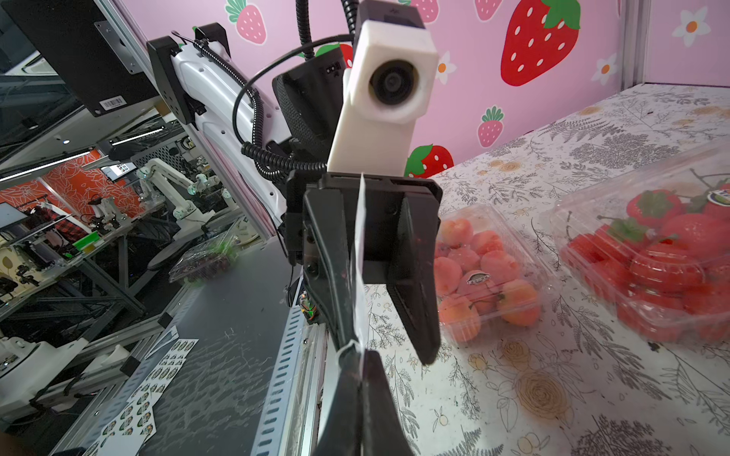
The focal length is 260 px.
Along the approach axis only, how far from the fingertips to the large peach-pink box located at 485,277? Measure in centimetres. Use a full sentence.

The along-axis distance from the fingertips to the large peach-pink box located at 485,277 works out to 17.0 centimetres.

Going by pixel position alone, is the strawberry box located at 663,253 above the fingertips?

Yes.

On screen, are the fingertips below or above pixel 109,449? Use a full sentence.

The fingertips appear above pixel 109,449 in the picture.

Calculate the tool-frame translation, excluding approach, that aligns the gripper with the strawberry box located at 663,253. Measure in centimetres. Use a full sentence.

The in-plane displacement from the gripper axis to the strawberry box located at 663,253 amounts to 25.7 centimetres right and 3.1 centimetres down.

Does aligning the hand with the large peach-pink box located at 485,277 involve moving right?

yes

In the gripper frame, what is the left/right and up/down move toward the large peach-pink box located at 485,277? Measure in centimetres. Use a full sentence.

The alignment correction needed for the large peach-pink box located at 485,277 in the end effector's frame is 13.8 centimetres right and 9.0 centimetres down.

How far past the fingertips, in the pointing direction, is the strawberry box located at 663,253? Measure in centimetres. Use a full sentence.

The along-axis distance from the fingertips to the strawberry box located at 663,253 works out to 12.4 centimetres.

